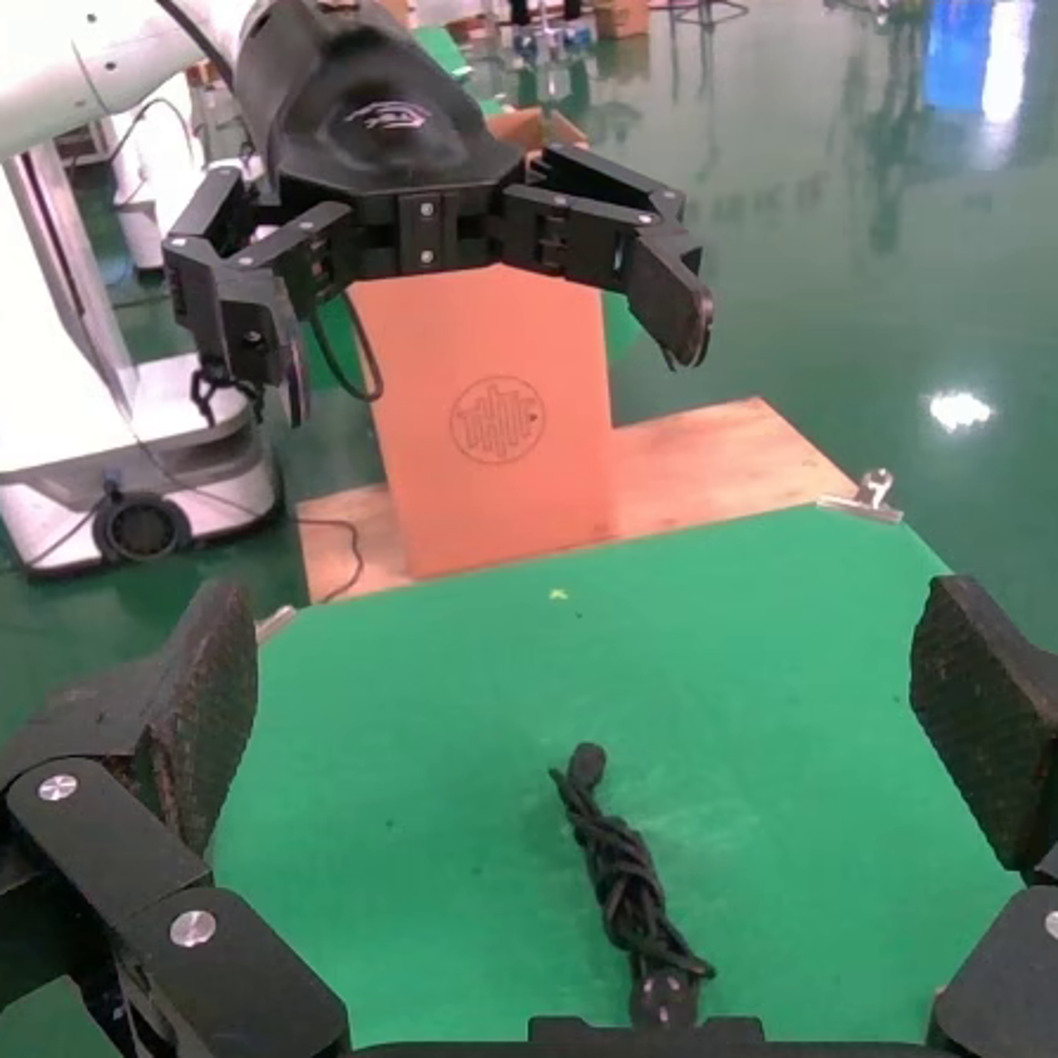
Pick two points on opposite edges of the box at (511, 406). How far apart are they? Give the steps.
Physical span ~ 32.9 cm
Opposite edges: (379, 432), (607, 389)
Span in pixels = sqrt((607 - 379)**2 + (432 - 389)**2) = 232 px
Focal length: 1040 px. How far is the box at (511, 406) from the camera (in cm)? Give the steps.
Distance = focal length * physical span / span in pixels = 1040 * 32.9 / 232 = 147.5 cm
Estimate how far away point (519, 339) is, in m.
1.410
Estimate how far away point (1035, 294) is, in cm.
207.2
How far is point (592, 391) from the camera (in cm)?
146.9
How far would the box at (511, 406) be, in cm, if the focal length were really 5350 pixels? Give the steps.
Distance = focal length * physical span / span in pixels = 5350 * 32.9 / 232 = 758.7 cm
